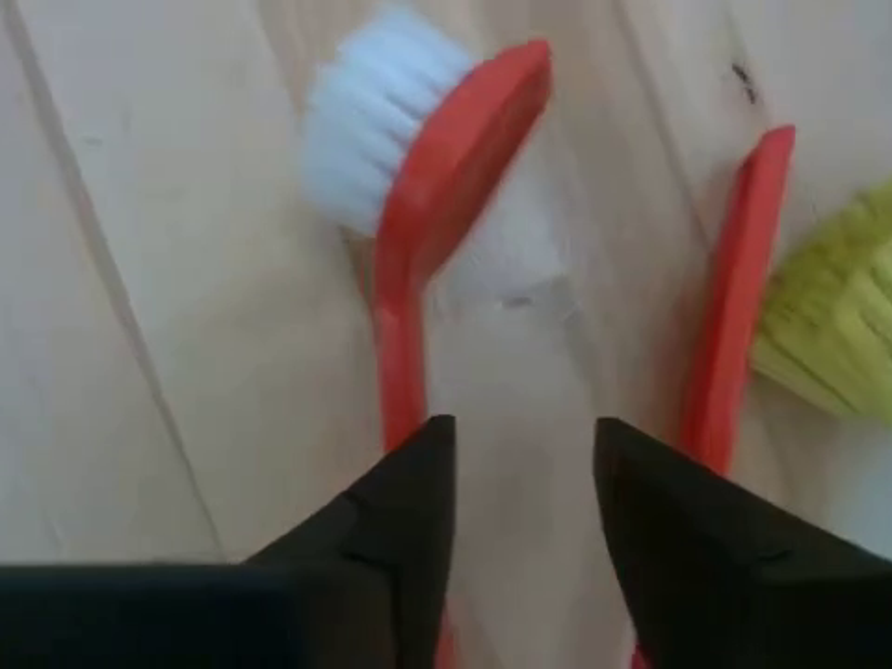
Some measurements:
(1) How far past the fingertips, in the pointing direction, is the yellow-green brush in cm?
Solution: ~1.8 centimetres
